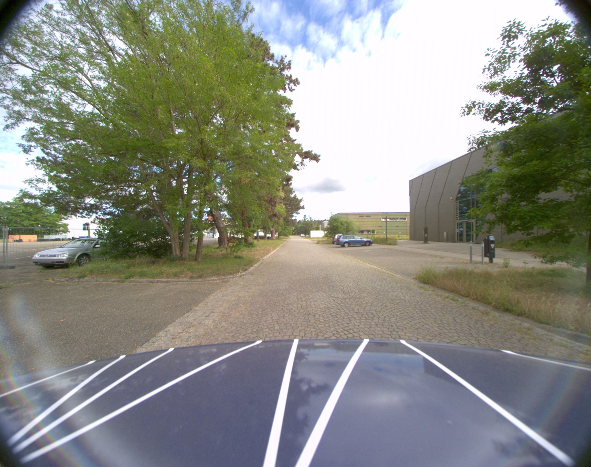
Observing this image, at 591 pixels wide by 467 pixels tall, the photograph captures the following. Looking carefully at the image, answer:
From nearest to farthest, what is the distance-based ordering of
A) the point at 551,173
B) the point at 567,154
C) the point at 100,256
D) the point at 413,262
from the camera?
1. the point at 567,154
2. the point at 551,173
3. the point at 100,256
4. the point at 413,262

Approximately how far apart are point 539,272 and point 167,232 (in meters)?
14.6

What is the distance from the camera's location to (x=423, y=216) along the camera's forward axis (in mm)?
30877

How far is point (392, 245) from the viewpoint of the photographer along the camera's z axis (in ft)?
80.1

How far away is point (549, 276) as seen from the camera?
6.31 metres

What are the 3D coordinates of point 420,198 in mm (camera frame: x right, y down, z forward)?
(18846, -5631, 31548)

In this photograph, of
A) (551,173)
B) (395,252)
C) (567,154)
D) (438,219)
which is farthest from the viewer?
(438,219)

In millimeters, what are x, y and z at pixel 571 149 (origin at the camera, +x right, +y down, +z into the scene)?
(6174, -1927, 4657)

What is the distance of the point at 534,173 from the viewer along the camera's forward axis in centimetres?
458

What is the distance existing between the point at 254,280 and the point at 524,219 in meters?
7.72

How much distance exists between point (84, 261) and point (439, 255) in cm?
2099

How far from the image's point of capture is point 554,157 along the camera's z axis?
4617mm

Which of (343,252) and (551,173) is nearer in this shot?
(551,173)

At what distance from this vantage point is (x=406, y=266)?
10.9 metres

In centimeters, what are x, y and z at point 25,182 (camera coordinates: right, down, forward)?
(-970, -192, 744)

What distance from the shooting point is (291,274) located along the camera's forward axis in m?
8.68

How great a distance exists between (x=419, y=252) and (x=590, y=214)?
12.7m

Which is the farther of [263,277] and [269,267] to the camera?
[269,267]

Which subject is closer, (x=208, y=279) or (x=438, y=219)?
(x=208, y=279)

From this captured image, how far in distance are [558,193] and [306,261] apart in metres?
10.0

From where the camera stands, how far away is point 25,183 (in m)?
7.44

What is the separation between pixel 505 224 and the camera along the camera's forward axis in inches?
219

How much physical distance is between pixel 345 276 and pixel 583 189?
6.43 m
